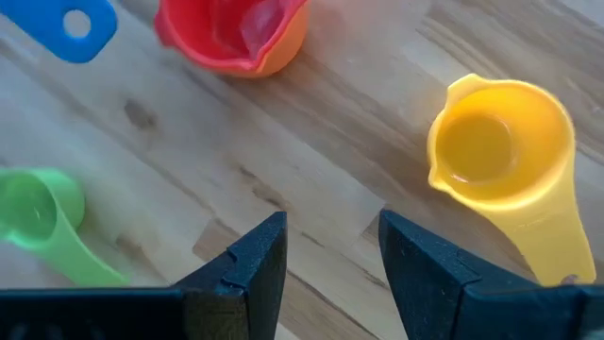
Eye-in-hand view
L/R offset from the gripper to the yellow cup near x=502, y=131: 11.6cm right
fingertip approach distance the yellow cup: 9.8cm
